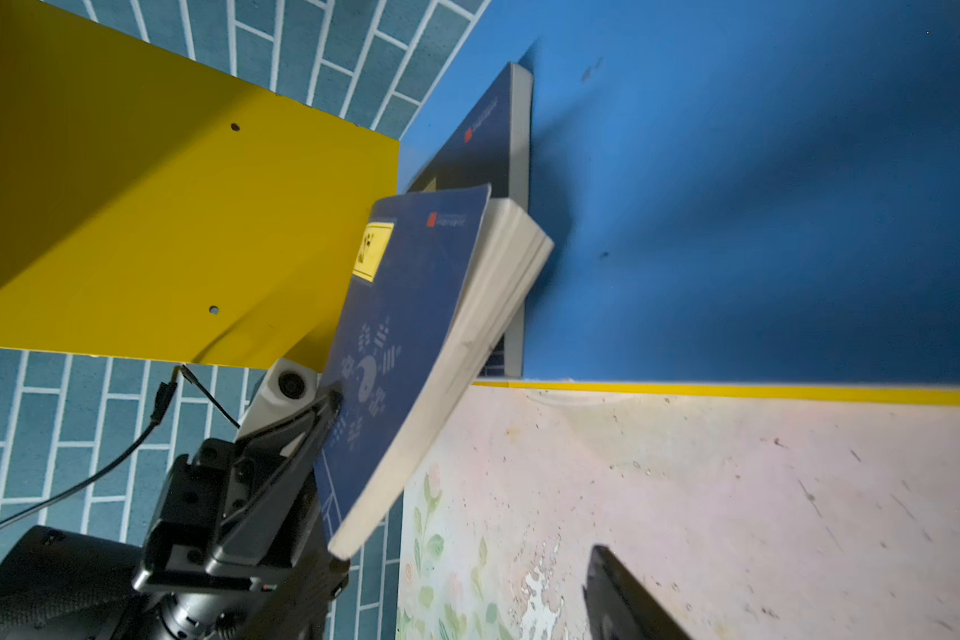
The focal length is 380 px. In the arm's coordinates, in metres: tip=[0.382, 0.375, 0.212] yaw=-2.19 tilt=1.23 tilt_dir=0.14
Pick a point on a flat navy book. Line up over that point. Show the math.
Flat navy book: pixel (490, 127)
Going straight down, the gripper lands at: (814, 522)
Error right in the picture ≈ -0.026 m
Error up in the picture ≈ 0.167 m
Picture right, in the arm's axes = (cos(yaw), sin(yaw)) = (cos(-2.19), sin(-2.19)) = (-0.580, -0.814)
Picture up, in the arm's axes = (-sin(yaw), cos(yaw)) = (0.814, -0.580)
Move = error right × picture right + error up × picture up = -0.026 × (-0.580, -0.814) + 0.167 × (0.814, -0.580) = (0.151, -0.076) m
Target = tip + move = (0.382, 0.375) + (0.151, -0.076) = (0.533, 0.299) m
Length of the move = √(0.151² + (-0.076)²) = 0.169 m
Lined up before the move (within 0.02 m)? 0.169 ≥ 0.02, so no
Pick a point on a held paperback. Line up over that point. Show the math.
Held paperback: pixel (403, 325)
Going straight down, the gripper lands at: (814, 522)
Error right in the picture ≈ -0.040 m
Error up in the picture ≈ 0.072 m
Picture right, in the arm's axes = (cos(yaw), sin(yaw)) = (cos(-2.19), sin(-2.19)) = (-0.580, -0.814)
Picture up, in the arm's axes = (-sin(yaw), cos(yaw)) = (0.814, -0.580)
Move = error right × picture right + error up × picture up = -0.040 × (-0.580, -0.814) + 0.072 × (0.814, -0.580) = (0.082, -0.009) m
Target = tip + move = (0.382, 0.375) + (0.082, -0.009) = (0.464, 0.366) m
Length of the move = √(0.082² + (-0.009)²) = 0.082 m
Lined up before the move (within 0.02 m)? 0.082 ≥ 0.02, so no
